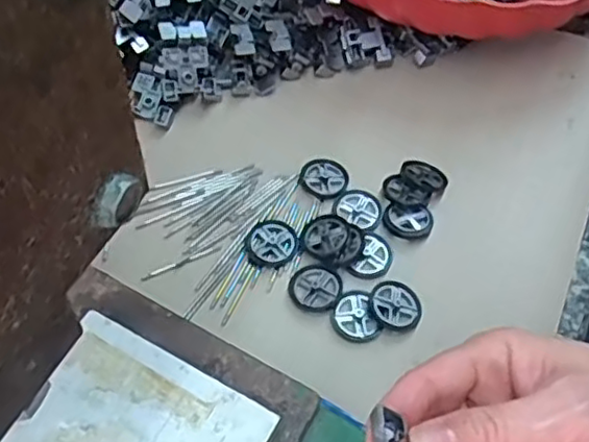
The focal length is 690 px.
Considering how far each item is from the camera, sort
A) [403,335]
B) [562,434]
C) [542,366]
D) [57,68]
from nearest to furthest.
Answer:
[57,68] < [562,434] < [542,366] < [403,335]

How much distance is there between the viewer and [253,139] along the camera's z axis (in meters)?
0.423

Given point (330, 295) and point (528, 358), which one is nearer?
point (528, 358)

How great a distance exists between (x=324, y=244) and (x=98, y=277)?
4.68 inches

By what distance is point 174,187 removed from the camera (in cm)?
39.6

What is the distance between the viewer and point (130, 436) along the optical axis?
266 millimetres

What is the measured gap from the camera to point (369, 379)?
0.340 m

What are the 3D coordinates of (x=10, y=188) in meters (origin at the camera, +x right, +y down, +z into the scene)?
(-0.045, -0.005, 0.109)

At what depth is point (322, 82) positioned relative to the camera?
0.450 m

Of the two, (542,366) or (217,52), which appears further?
(217,52)

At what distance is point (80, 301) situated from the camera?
0.311 m

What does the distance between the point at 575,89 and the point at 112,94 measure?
0.389m

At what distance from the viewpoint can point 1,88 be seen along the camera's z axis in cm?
9.8

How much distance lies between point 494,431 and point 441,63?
0.290 metres

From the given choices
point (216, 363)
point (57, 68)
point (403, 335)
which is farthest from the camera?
point (403, 335)

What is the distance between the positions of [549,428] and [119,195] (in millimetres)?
169

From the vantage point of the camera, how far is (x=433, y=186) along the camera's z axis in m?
0.396

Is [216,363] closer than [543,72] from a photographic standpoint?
Yes

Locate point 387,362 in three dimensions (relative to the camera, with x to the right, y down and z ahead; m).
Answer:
(0.046, 0.070, 0.344)

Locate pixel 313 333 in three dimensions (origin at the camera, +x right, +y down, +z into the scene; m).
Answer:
(0.009, 0.057, 0.351)

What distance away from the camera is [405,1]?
403 mm

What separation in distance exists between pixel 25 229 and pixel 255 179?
284mm

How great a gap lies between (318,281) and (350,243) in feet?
0.092
